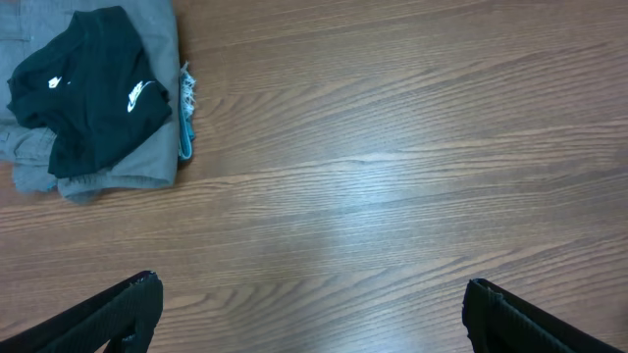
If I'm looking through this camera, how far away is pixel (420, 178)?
460 mm, roughly.
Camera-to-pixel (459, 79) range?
Approximately 484 mm.
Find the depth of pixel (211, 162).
475 mm from the camera.
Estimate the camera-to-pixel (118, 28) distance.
Maybe 400 mm.
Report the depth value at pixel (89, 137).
Its depth is about 393 mm.
